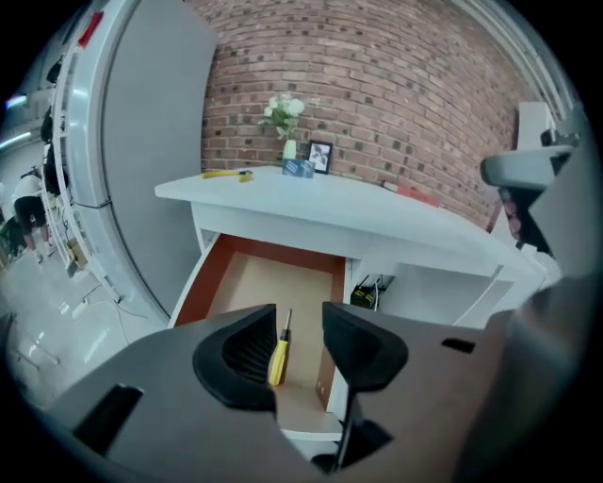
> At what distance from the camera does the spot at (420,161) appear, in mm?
Approximately 570 mm.
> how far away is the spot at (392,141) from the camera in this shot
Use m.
0.549 m.
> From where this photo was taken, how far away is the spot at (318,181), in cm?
It's 33.7 cm away.
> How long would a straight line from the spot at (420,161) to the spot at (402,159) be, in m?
About 0.117 m, straight-line.
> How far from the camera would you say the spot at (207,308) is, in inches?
Looks like 10.8 in.
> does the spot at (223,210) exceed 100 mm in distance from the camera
Yes
